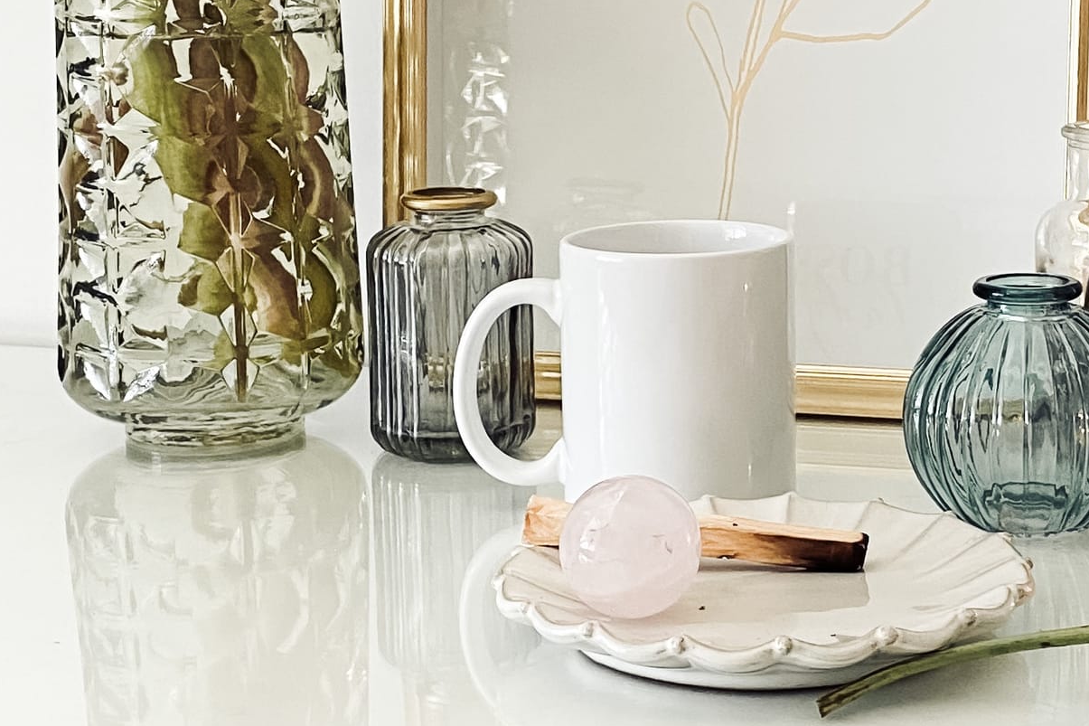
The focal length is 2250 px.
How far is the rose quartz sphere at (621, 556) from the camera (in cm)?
73.9
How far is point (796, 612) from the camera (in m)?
0.750
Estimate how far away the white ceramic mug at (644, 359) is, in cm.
85.7
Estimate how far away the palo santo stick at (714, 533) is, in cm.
79.6
